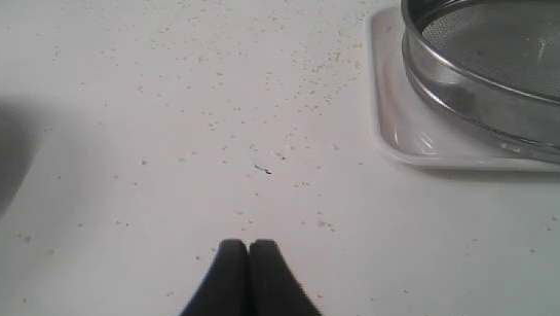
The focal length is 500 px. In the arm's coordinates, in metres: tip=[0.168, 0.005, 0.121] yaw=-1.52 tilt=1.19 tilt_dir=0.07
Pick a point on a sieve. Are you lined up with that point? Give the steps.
Sieve: at (486, 9)
Spot straight below the gripper: below the image
Gap right in the image ≈ 0.191 m
Gap up in the image ≈ 0.308 m
Image right, in the arm's axes = (cos(yaw), sin(yaw)) = (cos(-1.52), sin(-1.52)) = (0.051, -0.999)
Image up, in the arm's axes = (-sin(yaw), cos(yaw)) = (0.999, 0.051)
Move = gap right × image right + gap up × image up = 0.191 × (0.051, -0.999) + 0.308 × (0.999, 0.051) = (0.317, -0.175) m
Target = tip + move = (0.168, 0.005) + (0.317, -0.175) = (0.485, -0.170) m
Length of the move = √(0.317² + (-0.175)²) = 0.362 m
Lined up (within 0.02 m)? 0.362 ≥ 0.02, so no
